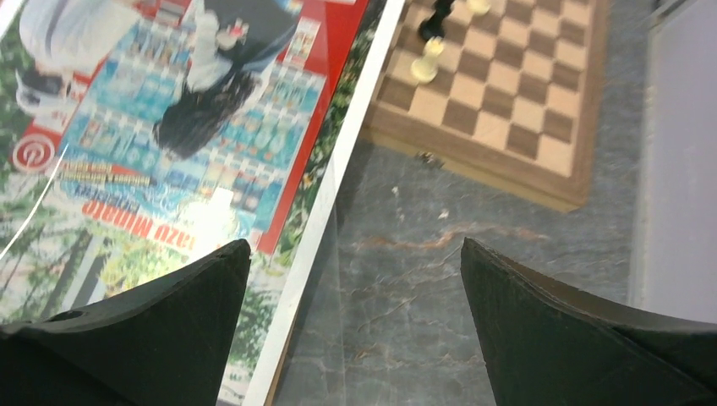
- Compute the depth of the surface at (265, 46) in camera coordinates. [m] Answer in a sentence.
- It's about 0.296 m away.
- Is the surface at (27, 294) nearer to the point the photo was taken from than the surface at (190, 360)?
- No.
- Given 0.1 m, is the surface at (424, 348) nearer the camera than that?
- No.
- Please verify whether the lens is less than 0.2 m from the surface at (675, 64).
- No.
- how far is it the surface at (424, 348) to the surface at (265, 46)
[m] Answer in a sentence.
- It comes to 0.273 m.
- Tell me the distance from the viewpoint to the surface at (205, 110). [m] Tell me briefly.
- Maybe 0.283 m.
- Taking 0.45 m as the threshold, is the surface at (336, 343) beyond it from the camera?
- No.
